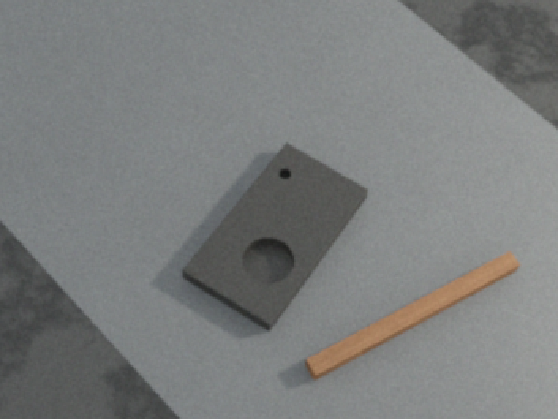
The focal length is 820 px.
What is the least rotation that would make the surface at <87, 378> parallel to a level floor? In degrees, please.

0°

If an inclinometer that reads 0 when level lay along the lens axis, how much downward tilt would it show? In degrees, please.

58°

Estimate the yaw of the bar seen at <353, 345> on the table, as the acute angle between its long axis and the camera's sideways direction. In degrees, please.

30°

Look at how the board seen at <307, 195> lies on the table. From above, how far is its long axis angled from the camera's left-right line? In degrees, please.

57°

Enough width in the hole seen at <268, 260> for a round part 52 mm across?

No

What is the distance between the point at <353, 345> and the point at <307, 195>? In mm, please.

82 mm

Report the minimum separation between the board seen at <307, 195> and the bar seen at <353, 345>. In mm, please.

23 mm

